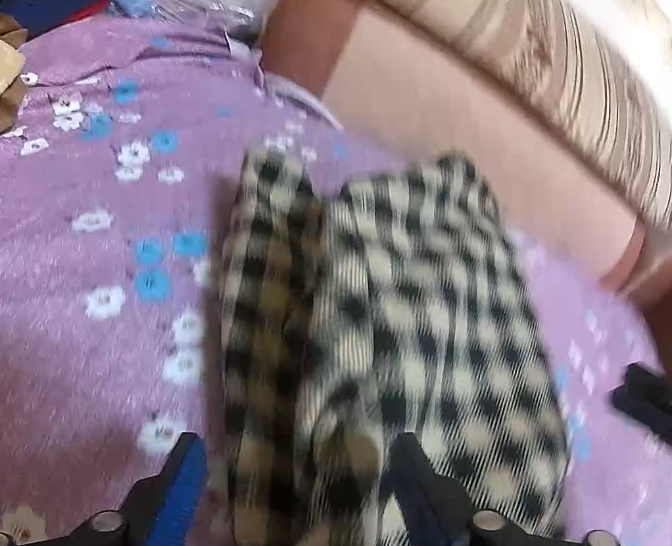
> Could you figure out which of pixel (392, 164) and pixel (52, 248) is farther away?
It's pixel (392, 164).
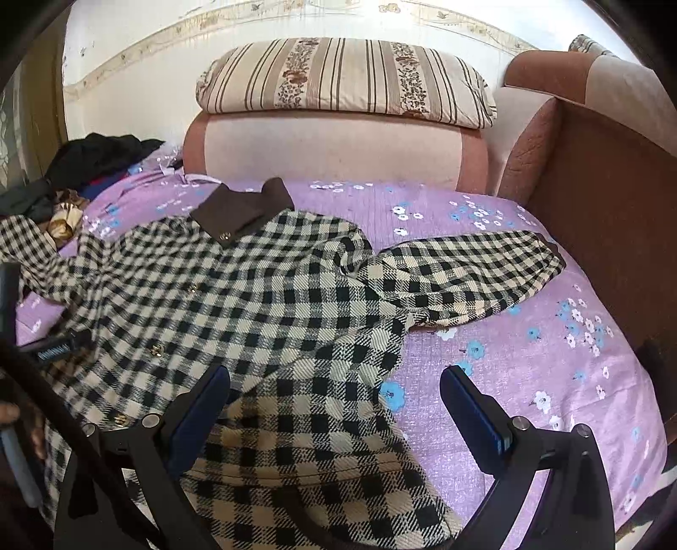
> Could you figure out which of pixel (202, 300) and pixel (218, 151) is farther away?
It's pixel (218, 151).
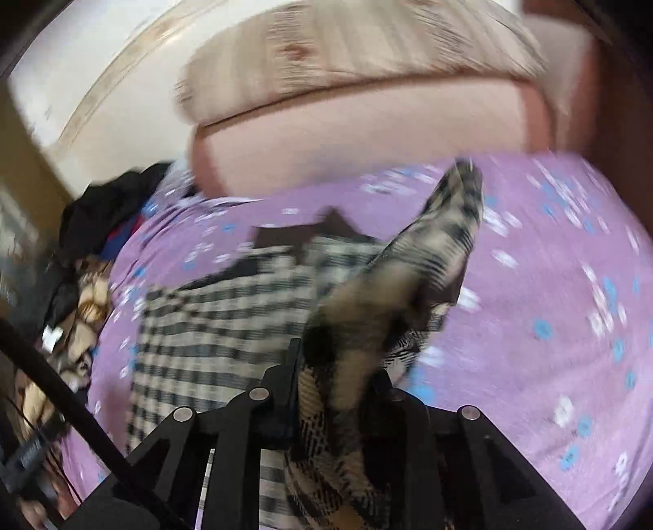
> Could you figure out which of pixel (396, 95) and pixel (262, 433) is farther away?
It's pixel (396, 95).
